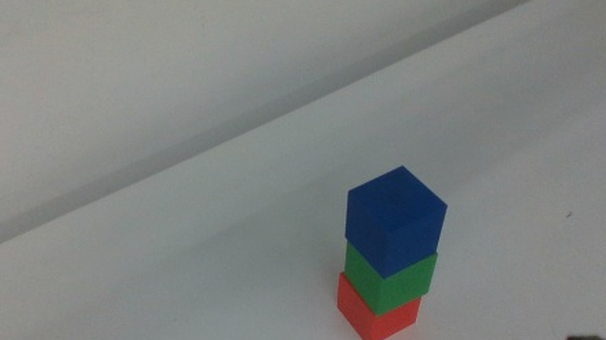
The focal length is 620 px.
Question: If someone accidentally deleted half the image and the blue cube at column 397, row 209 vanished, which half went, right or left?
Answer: right

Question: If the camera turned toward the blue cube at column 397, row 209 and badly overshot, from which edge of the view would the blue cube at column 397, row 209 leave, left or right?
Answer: left

